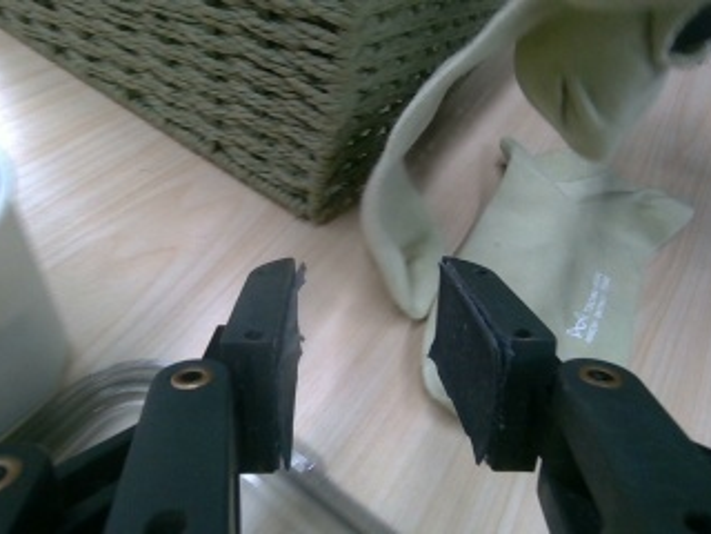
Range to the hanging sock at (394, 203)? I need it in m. about 0.198 metres
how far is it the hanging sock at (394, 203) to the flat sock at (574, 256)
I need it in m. about 0.093 metres
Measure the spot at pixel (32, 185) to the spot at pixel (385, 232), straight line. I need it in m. about 0.149 metres
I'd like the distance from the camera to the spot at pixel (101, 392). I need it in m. about 0.146 metres
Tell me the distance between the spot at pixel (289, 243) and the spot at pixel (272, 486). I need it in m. about 0.096 metres
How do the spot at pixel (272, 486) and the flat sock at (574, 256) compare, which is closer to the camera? the spot at pixel (272, 486)
